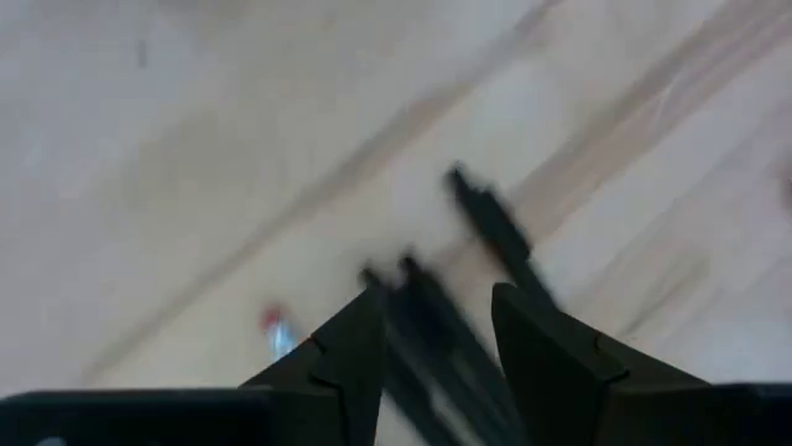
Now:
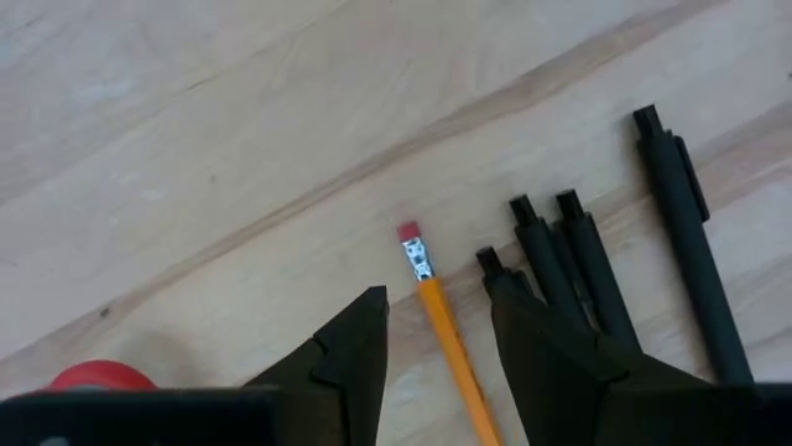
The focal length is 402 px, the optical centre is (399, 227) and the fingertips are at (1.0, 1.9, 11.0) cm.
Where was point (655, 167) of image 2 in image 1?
[476, 214]
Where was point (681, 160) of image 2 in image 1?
[494, 205]
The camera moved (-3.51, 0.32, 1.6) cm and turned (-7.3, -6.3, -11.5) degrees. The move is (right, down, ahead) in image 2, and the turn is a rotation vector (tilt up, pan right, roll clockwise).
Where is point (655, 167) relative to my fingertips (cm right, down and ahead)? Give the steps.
In image 1: (476, 214)
Lens distortion: small
Without the rotation = (476, 214) rotated by (7.3, 6.3, 11.5) degrees = (530, 182)
Shift in x = 530 − 655 = -125 px
Pixels from centre = 530 − 399 = 131 px
Depth = (focal length × move right − pixels from centre × move ahead) / shift = (402 × (-3.51) − 131 × 1.6) / (-125) = (-1411.02 − 209.6) / (-125) = -1620.62 / (-125) = 13.0 cm
Right of the camera = (x − centre x) × depth / focal length = (655 − 399) × 13.0 / 402 = 8.3 cm
Down from the camera = (y − centre y) × depth / focal length = (167 − 227) × 13.0 / 402 = -1.9 cm
From the fingertips = (right, down, depth) − fingertips = (8.3, -1.9, 13.0) − (1.0, 1.9, 11.0) = (7.3, -3.8, 2.0) cm
Would closing now pinch that exact spot? no
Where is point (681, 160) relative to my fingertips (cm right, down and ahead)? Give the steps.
In image 1: (494, 205)
Lens distortion: small
Without the rotation = (494, 205) rotated by (7.3, 6.3, 11.5) degrees = (551, 177)
Shift in x = 551 − 681 = -130 px
Pixels from centre = 551 − 399 = 152 px
Depth = (focal length × move right − pixels from centre × move ahead) / shift = (402 × (-3.51) − 152 × 1.6) / (-130) = (-1411.02 − 243.2) / (-130) = -1654.22 / (-130) = 12.7 cm
Right of the camera = (x − centre x) × depth / focal length = (681 − 399) × 12.7 / 402 = 8.9 cm
Down from the camera = (y − centre y) × depth / focal length = (160 − 227) × 12.7 / 402 = -2.1 cm
From the fingertips = (right, down, depth) − fingertips = (8.9, -2.1, 12.7) − (1.0, 1.9, 11.0) = (7.9, -4.0, 1.7) cm
Would closing now pinch that exact spot? no
